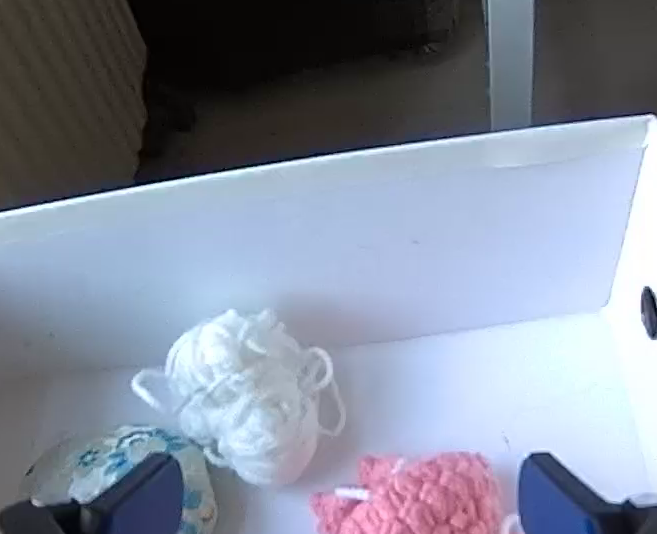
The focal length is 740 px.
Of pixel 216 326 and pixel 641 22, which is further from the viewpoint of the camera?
pixel 641 22

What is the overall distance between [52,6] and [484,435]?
379mm

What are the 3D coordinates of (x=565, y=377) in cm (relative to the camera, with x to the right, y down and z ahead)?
(9.7, 4.5, 29.3)

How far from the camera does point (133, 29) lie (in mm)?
593

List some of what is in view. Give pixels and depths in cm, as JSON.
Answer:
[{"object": "pink crochet toy", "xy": [422, 518], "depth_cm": 22.7}, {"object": "white cardboard box", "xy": [242, 228], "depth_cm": 25.1}, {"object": "white yarn ball", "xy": [247, 398], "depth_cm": 26.4}]

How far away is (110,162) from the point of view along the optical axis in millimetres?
530

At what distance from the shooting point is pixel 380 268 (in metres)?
0.27

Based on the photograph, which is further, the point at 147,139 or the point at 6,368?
the point at 147,139

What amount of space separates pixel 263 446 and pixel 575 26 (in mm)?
576

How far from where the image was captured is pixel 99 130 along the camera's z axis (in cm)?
51.7

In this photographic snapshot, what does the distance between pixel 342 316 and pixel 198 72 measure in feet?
1.37

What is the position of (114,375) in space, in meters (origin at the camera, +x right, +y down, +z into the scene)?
(-0.098, 0.049, 0.329)

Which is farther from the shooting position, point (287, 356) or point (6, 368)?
point (6, 368)

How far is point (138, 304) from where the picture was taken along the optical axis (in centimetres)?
28.5

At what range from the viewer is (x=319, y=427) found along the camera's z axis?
298mm

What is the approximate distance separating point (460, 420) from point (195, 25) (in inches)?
17.77

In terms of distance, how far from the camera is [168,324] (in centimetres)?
30.0

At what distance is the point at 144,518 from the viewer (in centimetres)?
11.3
